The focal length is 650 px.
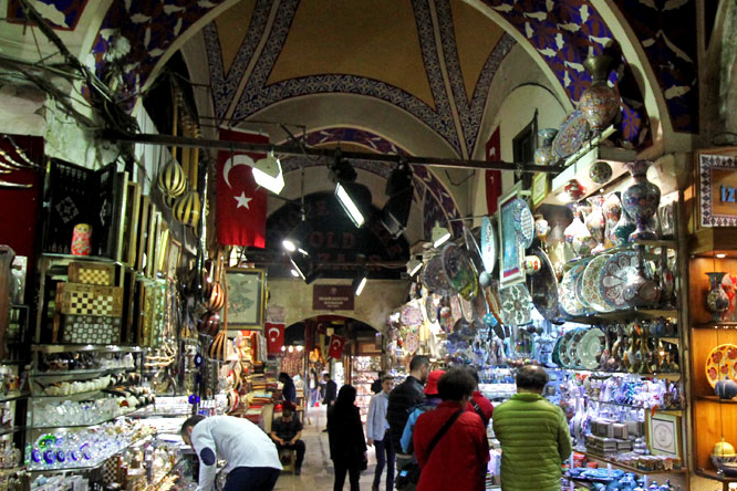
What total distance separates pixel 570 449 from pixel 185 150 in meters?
5.21

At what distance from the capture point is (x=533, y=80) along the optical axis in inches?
253

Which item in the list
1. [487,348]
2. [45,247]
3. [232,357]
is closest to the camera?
[45,247]

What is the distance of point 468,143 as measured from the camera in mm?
7887

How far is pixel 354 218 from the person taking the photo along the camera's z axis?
613 cm

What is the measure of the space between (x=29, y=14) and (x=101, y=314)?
1.49 m

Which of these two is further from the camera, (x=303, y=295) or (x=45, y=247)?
(x=303, y=295)

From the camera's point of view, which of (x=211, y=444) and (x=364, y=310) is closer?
(x=211, y=444)

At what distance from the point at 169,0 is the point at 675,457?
14.4 ft

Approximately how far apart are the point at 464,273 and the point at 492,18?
3090 mm

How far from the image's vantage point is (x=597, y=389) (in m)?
4.64

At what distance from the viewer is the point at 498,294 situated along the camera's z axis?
6520 mm

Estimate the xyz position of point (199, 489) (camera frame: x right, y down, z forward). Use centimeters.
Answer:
(-103, 154, 422)

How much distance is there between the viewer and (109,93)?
4205mm

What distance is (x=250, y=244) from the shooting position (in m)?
7.20

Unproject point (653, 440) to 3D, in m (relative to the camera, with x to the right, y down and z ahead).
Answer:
(1.84, 1.26, 3.91)

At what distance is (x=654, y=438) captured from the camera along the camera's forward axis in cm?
389

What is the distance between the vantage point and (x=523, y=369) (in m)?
3.94

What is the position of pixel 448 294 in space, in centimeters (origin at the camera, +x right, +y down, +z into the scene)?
(103, 62, 810)

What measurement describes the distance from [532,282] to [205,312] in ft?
13.0

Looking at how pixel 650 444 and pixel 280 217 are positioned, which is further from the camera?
pixel 280 217

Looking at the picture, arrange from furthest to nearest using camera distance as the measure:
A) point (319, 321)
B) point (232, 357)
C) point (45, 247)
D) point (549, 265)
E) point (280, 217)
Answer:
point (319, 321)
point (280, 217)
point (232, 357)
point (549, 265)
point (45, 247)

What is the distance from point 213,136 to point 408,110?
2.32 m
